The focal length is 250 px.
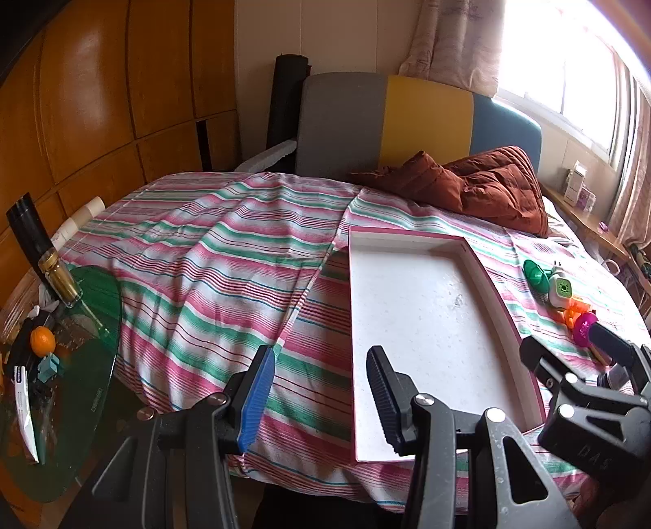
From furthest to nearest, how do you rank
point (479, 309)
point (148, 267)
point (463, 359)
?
point (148, 267) > point (479, 309) > point (463, 359)

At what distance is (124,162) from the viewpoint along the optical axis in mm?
645

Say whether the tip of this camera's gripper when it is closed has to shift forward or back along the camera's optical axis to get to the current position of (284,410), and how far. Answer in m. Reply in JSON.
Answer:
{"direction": "forward", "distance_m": 0.063}

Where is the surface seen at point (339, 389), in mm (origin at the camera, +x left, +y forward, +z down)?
(-17, 208, 93)

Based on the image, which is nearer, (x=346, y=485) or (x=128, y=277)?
(x=346, y=485)

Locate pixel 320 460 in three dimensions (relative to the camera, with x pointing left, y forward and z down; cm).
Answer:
(-0.1, 16.6, 14.2)

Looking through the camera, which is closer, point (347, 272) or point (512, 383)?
point (512, 383)

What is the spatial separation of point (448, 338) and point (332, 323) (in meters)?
0.130

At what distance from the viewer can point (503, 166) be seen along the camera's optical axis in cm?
53.2

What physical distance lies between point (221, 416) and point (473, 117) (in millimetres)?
1178

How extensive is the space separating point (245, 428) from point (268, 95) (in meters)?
1.552

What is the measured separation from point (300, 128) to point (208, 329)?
1039 mm

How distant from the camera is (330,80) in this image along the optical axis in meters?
0.830

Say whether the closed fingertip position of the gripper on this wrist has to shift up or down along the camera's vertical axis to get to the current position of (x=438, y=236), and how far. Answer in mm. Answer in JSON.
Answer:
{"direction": "up", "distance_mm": 108}

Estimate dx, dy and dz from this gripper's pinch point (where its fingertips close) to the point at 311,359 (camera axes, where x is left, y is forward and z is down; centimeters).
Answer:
(0.8, 10.1, 3.6)

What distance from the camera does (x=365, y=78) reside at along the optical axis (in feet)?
2.568

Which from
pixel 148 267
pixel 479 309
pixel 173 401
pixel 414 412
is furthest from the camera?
pixel 148 267

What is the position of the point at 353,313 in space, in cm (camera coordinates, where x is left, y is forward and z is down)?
(-3.3, 24.5, 2.9)

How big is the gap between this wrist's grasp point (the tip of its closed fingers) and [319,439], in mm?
103

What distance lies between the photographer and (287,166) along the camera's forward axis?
1087mm

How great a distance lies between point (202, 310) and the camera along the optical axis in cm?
27.3

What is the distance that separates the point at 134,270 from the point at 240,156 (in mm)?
1303

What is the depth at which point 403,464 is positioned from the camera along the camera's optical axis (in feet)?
0.518

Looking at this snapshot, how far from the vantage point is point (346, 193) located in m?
0.502

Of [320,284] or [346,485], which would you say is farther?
[320,284]

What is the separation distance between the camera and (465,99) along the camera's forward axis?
27.19 inches

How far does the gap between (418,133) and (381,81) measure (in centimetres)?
28.0
